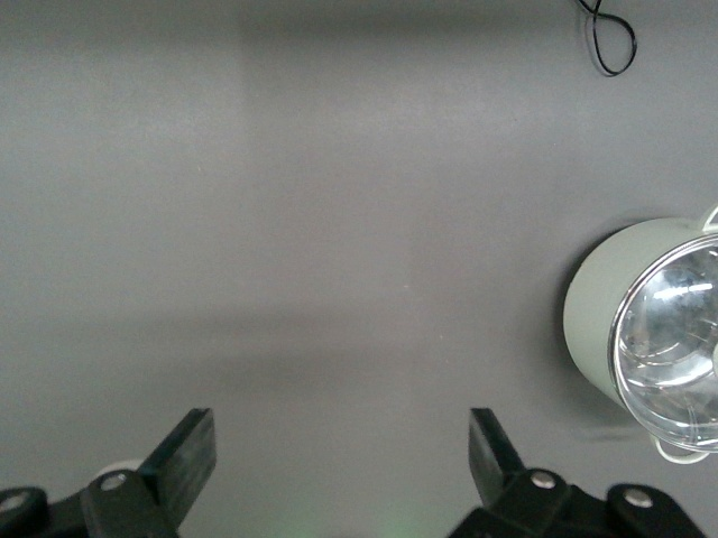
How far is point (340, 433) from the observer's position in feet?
2.045

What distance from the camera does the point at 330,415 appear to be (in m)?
0.618

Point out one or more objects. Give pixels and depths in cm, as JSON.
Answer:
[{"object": "green pot", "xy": [656, 335], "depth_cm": 54.8}]

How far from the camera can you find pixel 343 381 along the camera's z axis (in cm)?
60.8

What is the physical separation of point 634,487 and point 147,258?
592mm

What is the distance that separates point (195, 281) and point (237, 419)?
20.7 centimetres

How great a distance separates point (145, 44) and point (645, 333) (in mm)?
724

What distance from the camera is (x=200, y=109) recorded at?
53.8cm

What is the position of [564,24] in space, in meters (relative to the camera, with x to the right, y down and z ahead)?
(0.244, -0.297, 0.517)

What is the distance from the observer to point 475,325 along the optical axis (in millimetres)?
590

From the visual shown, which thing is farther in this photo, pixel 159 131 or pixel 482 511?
pixel 159 131

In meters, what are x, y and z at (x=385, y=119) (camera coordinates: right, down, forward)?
(0.029, -0.189, 0.539)

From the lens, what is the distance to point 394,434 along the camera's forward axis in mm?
623

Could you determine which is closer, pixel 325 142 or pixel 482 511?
pixel 482 511

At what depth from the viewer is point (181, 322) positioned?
0.592 m

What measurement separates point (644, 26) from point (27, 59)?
751mm

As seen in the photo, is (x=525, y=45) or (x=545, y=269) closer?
(x=525, y=45)

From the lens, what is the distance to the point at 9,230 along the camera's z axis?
0.569m
